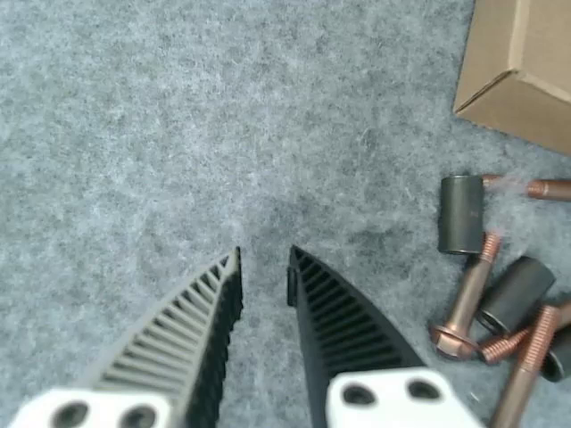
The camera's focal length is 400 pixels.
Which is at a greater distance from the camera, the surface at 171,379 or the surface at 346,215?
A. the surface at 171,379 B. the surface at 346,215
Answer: B
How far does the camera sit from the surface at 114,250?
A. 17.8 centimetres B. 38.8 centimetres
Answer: A
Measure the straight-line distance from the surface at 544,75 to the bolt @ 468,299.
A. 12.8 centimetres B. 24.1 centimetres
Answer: A
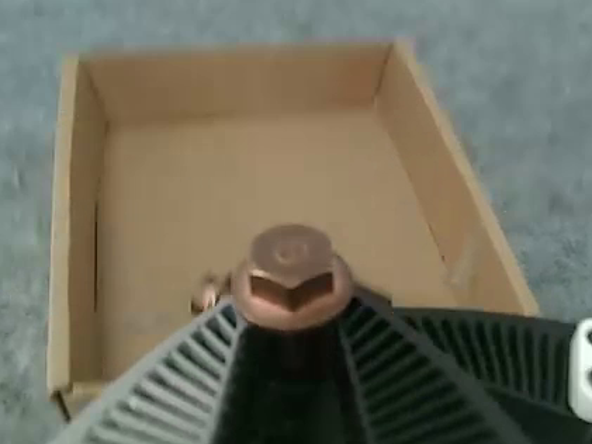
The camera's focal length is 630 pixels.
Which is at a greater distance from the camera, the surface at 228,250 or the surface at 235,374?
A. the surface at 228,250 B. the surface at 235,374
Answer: A
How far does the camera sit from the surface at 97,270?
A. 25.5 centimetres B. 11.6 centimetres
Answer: A
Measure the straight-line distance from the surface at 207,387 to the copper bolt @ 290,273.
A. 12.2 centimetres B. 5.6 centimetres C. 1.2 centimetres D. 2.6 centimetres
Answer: D
